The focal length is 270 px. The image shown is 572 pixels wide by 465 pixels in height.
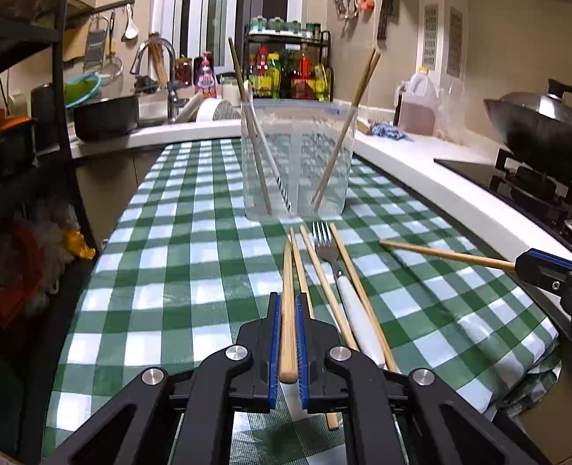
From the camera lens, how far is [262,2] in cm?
101.6

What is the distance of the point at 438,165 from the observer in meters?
0.478

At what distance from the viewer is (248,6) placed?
1.017 m

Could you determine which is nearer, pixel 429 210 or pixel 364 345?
pixel 364 345

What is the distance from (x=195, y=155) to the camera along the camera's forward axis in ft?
2.017

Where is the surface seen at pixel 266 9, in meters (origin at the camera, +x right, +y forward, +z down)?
(-0.104, 1.042, -1.152)

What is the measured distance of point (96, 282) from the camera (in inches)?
9.00

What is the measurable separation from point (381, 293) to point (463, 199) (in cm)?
21.6

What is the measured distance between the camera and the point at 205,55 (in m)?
1.001

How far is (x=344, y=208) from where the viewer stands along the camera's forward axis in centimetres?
39.1

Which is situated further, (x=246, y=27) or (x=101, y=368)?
(x=246, y=27)

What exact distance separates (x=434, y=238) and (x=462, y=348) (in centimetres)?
18.3

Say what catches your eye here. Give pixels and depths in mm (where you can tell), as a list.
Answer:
- clear plastic container [298,162]
- chopstick [287,290]
- white striped utensil [277,175]: 334 mm
- green checked tablecloth [184,228]: 328 mm

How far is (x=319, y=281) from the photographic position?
0.253 m

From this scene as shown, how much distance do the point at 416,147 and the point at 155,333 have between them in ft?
2.221

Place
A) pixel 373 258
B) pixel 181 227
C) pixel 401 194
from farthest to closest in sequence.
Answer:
pixel 401 194 → pixel 181 227 → pixel 373 258

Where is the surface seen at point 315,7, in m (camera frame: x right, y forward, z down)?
(0.143, 1.015, -1.146)

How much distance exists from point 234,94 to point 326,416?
125.1 centimetres
